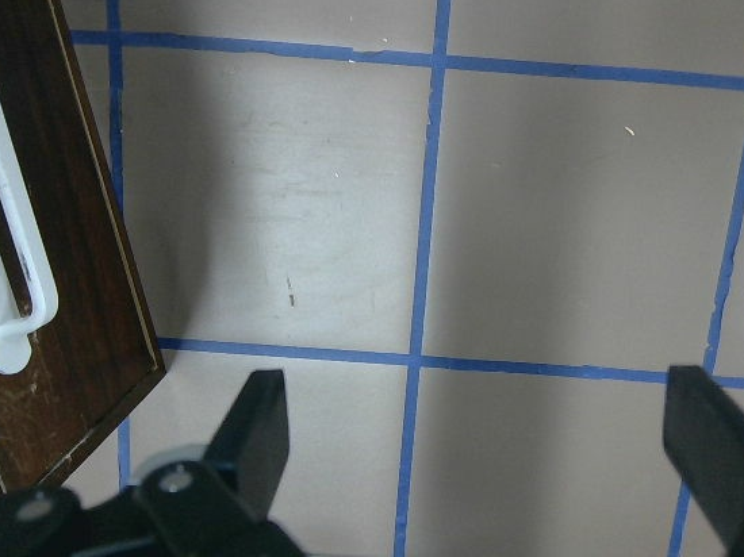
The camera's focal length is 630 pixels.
The distance from the gripper fingertips to the long white plastic bar handle is what? In centimeters, please.
Measured from the fingertips, the long white plastic bar handle is 29.0 centimetres away.
